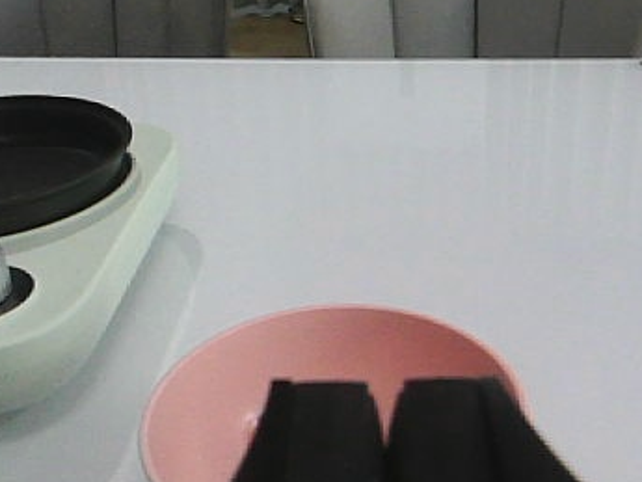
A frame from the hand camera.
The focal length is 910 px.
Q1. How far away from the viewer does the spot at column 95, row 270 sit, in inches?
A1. 16.6

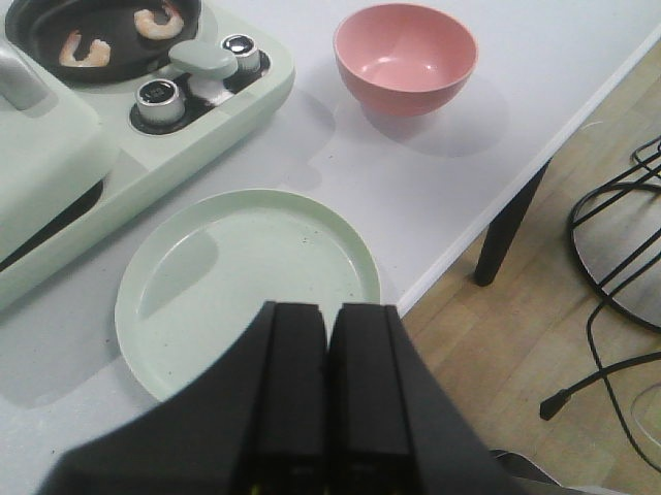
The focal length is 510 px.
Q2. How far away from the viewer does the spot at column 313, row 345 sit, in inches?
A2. 3.8

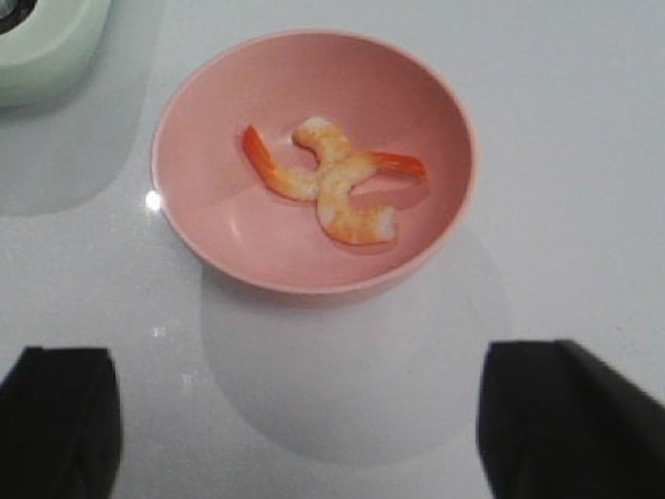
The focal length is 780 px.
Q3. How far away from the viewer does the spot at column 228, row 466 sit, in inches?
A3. 12.5

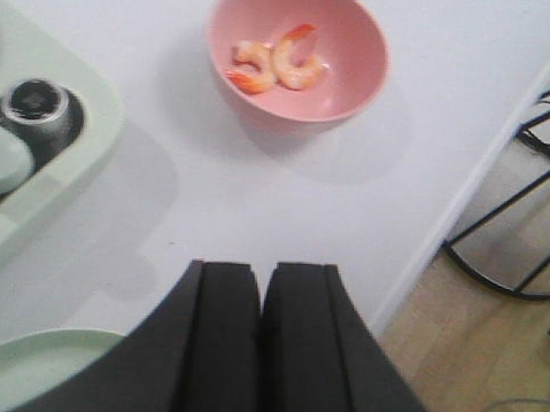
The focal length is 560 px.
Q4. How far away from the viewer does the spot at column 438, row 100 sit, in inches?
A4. 19.2

